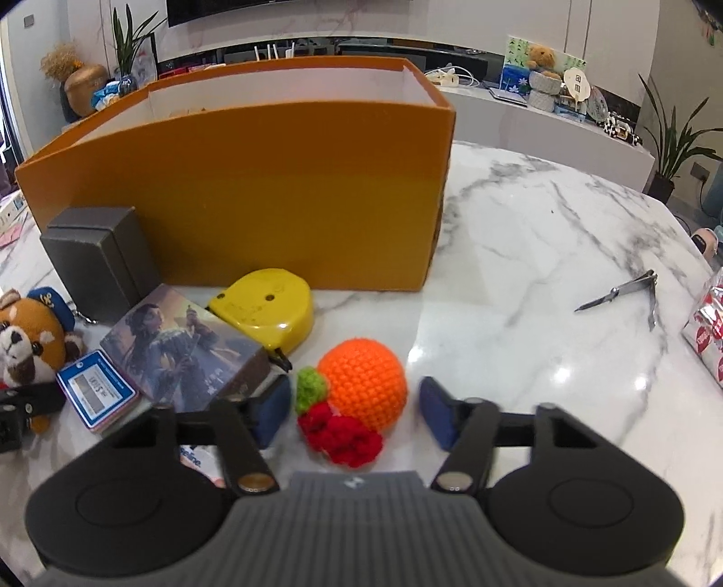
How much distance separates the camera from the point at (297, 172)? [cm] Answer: about 15.5 centimetres
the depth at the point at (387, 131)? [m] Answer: about 0.139 metres
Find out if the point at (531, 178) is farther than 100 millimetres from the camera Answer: yes
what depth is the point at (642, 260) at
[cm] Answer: about 25.8 centimetres
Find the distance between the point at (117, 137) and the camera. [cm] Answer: about 13.1 centimetres
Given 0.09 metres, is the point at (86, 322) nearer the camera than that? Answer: no
